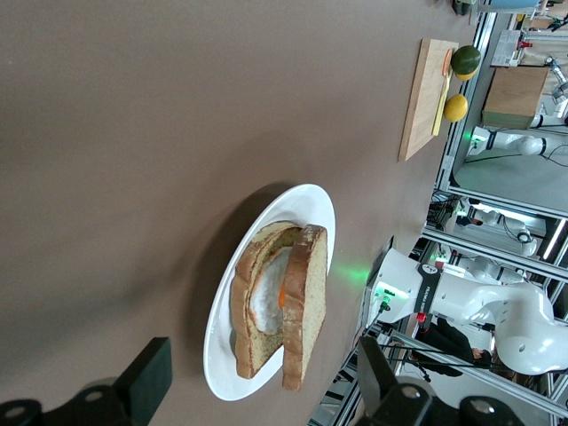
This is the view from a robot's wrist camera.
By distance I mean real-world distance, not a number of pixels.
From the point at (205, 153), how far is the point at (297, 206)? Answer: approx. 131 mm
Between the point at (333, 35) and the point at (202, 117), which is nearer the lens? Answer: the point at (202, 117)
Distance from camera: which is greater, the point at (346, 249) or the point at (297, 206)? Answer: the point at (346, 249)
What is the depth value of the point at (138, 35)? Answer: approx. 177 mm
